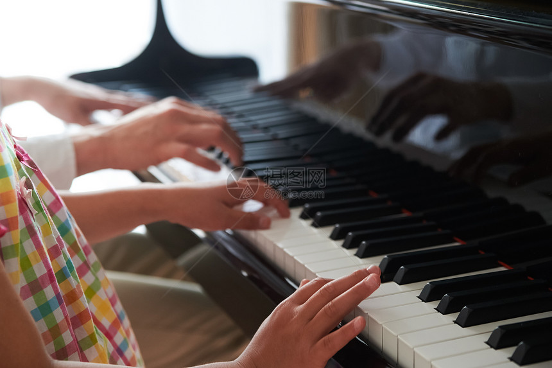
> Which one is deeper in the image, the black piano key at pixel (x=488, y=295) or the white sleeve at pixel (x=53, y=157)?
The white sleeve
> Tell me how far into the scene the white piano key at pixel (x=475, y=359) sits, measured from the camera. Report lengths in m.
About 0.558 metres
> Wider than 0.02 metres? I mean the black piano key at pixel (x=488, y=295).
No
